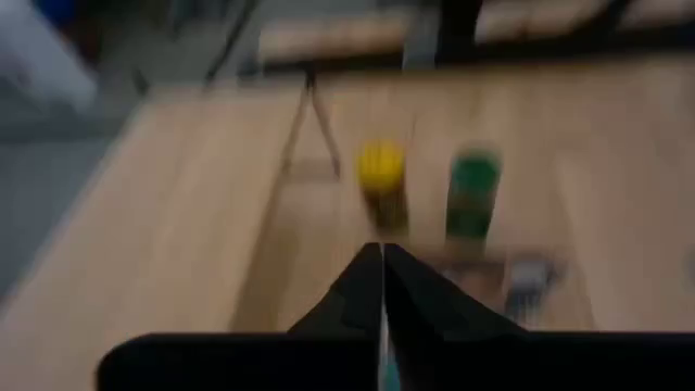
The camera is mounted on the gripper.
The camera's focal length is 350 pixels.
Can you see a yellow-lidded jar? -> yes
